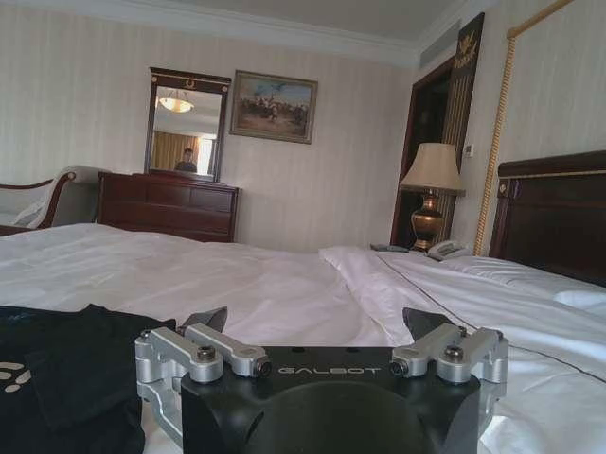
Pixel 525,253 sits 1.80 m from the camera.
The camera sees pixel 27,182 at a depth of 3.48 m.
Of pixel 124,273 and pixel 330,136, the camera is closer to pixel 124,273.
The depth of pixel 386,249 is 2.38 m.
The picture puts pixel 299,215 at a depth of 3.76 m.
